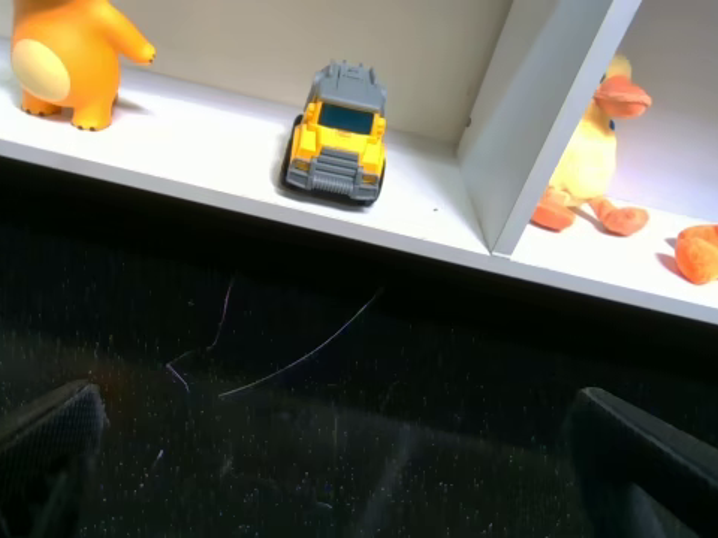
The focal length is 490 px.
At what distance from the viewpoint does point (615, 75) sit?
35.0 cm

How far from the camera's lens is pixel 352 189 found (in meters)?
0.292

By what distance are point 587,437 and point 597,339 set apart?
0.370 m

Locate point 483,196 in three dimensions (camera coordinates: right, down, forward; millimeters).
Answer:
(86, -51, 352)

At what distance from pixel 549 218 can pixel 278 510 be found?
0.873ft

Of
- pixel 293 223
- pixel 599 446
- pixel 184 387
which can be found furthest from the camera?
pixel 293 223

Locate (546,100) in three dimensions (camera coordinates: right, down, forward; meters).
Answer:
(0.105, -0.095, 0.286)

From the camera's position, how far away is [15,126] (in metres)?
0.288

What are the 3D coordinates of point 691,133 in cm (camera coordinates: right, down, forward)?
(27.5, -11.3, 43.4)

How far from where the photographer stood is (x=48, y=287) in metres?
0.309

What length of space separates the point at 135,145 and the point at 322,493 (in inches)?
9.64

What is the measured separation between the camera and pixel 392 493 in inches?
10.15

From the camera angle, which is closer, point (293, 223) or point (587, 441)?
point (587, 441)

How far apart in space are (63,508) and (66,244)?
32.6 centimetres

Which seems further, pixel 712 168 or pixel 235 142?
pixel 712 168

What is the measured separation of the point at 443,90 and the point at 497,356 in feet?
0.783

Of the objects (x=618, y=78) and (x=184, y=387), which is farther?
(x=618, y=78)

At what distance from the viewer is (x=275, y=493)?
0.239m

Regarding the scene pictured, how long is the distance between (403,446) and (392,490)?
3.1 cm

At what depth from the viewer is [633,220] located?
1.191 feet

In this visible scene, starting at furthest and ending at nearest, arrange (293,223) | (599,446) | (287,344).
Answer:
(287,344)
(293,223)
(599,446)

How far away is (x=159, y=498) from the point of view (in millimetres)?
219

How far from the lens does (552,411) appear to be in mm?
343
